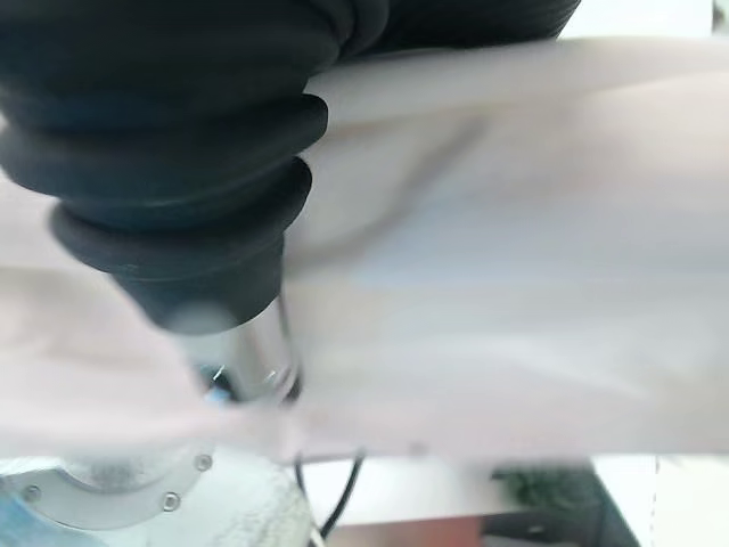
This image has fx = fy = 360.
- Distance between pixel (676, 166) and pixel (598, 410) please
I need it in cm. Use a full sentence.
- The distance separating pixel (676, 166) and pixel (598, 410) is roughly 8.5 centimetres.
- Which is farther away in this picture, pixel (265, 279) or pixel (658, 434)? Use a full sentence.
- Of pixel (265, 279) and pixel (658, 434), the more distant from the viewpoint is pixel (658, 434).
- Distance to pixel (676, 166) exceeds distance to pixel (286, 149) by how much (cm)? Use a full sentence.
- From the camera, pixel (676, 166) is more distant than pixel (286, 149) by 5.2 centimetres.
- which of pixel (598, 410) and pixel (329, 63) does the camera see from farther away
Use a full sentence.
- Of pixel (598, 410) and pixel (329, 63), the one sitting further away is pixel (598, 410).
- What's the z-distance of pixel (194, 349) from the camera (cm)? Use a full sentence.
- The estimated depth of pixel (194, 349) from the camera is 9.6 centimetres.
